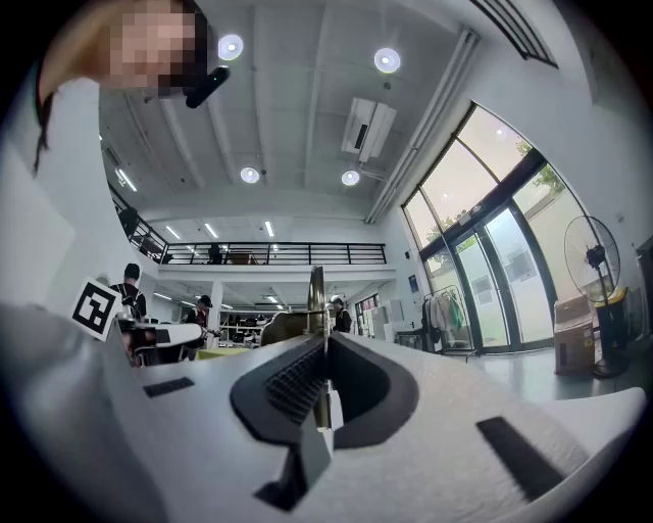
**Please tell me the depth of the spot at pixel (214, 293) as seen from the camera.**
11.8 feet

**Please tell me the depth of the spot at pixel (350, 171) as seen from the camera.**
13.0 feet

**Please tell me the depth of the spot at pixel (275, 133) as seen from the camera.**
12.3 feet

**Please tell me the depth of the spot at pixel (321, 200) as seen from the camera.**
18.5 feet

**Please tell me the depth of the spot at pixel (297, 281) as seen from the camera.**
13.5 feet

